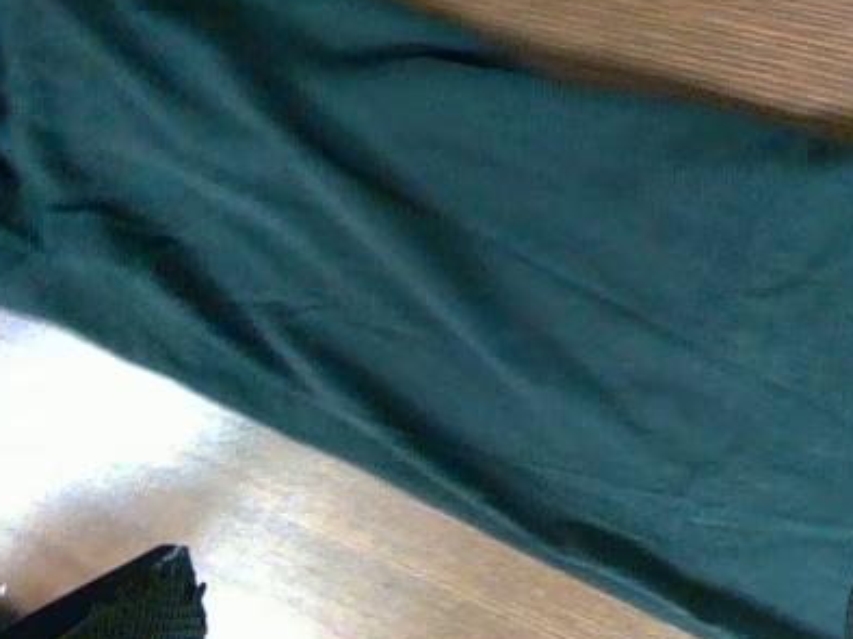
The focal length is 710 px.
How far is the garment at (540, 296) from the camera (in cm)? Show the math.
Physical size ~ 17.5 cm
Opposite edges: (470, 523), (603, 93)
Apparent size = sqrt((603 - 470)**2 + (523 - 93)**2) = 450 px
Depth = focal length * physical size / apparent size = 710 * 17.5 / 450 = 27.6 cm
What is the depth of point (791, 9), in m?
0.22
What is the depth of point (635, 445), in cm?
26.3
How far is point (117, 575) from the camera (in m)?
0.08
